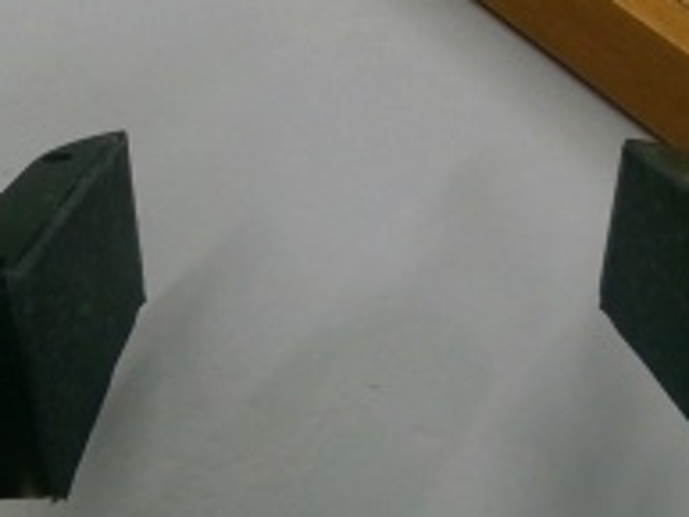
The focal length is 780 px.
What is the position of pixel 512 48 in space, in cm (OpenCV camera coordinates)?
(3.3, -4.1, 15.0)

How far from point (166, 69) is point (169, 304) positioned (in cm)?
4.7

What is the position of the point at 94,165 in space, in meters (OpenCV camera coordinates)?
(-0.029, -0.011, 0.087)

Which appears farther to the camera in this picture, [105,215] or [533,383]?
[533,383]

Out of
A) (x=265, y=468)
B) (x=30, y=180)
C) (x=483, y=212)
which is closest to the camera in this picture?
(x=30, y=180)

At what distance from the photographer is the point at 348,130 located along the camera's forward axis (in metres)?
0.137

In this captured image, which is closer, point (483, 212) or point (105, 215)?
point (105, 215)

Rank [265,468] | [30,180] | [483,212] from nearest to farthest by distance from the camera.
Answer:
1. [30,180]
2. [265,468]
3. [483,212]

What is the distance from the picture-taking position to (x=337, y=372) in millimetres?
118

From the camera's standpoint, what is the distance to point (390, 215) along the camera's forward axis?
0.428 ft

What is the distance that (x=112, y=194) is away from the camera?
91 mm

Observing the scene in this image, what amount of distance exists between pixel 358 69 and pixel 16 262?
8.9 cm

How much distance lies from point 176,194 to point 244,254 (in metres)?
0.016

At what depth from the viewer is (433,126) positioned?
0.458 ft

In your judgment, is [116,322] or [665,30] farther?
[665,30]

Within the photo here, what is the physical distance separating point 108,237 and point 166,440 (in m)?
0.035

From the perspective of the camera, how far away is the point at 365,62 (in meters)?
0.144

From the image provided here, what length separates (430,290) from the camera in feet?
0.410

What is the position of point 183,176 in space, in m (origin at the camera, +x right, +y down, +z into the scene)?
(-0.027, -0.014, 0.130)

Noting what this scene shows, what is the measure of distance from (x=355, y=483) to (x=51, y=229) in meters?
0.058

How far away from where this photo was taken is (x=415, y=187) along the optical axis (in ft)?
0.437

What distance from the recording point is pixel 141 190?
0.128 m
